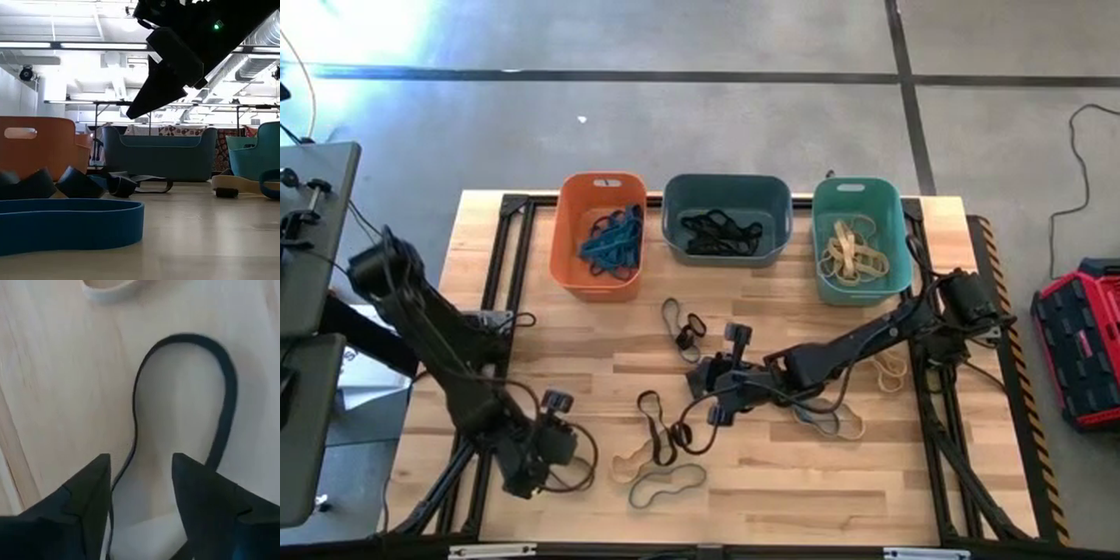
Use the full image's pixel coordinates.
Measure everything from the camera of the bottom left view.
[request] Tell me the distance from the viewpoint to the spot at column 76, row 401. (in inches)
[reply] 5.7 in
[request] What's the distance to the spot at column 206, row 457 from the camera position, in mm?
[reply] 154 mm
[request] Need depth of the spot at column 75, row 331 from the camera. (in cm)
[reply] 14.3 cm
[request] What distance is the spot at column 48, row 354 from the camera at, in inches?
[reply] 5.6 in
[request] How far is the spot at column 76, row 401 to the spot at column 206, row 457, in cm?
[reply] 8.4 cm
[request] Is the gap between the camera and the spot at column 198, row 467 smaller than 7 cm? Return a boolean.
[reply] false
